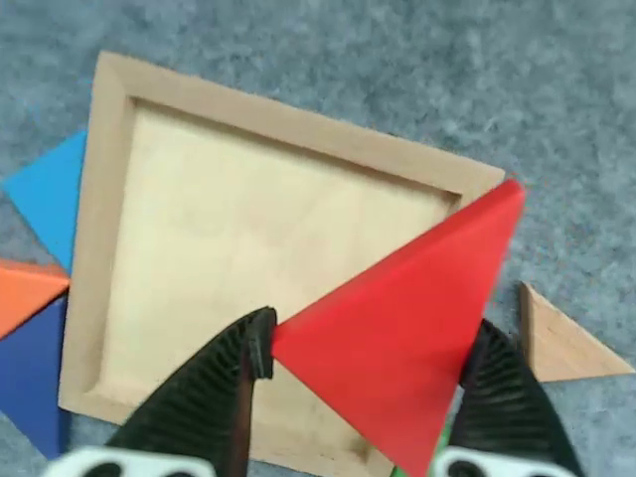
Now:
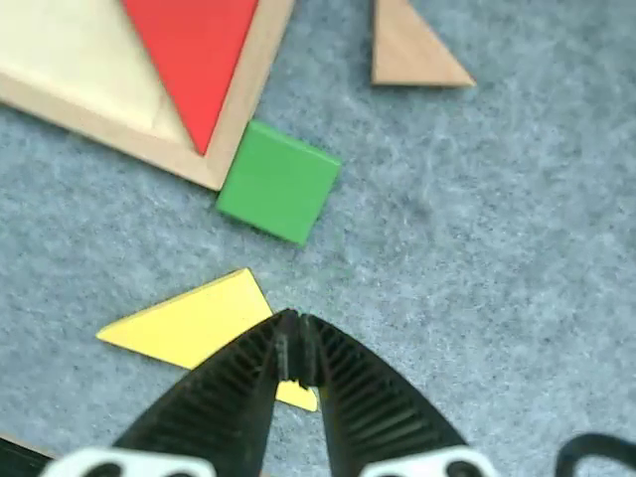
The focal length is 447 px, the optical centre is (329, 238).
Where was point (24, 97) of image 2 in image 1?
hidden
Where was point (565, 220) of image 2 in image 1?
out of view
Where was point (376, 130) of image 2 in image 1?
hidden
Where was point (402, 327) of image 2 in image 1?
out of view
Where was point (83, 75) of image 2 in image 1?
hidden
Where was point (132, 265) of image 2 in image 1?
out of view
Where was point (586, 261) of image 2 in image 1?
out of view
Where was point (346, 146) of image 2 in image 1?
hidden
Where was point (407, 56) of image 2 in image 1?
[564, 357]
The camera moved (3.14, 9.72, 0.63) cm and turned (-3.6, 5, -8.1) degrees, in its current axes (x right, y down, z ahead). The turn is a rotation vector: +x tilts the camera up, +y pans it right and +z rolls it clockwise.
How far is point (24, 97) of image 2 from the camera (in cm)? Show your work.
In image 1: hidden, so can't triangulate
Depth ≈ 15.1 cm
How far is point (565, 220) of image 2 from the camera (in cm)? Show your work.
In image 1: out of view, so can't triangulate
Depth ≈ 17.3 cm
